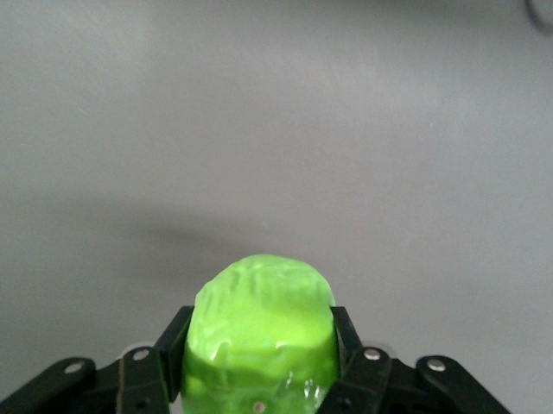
[request] camera to the spot at (387, 204) distance pls
[A] 470 mm
[B] 279 mm
[reply] A
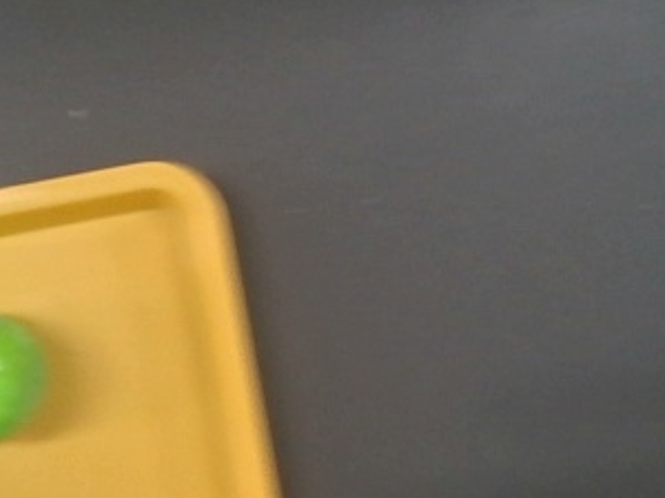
[request] camera to the spot at (355, 481) distance pls
[A] 505 mm
[B] 909 mm
[reply] A
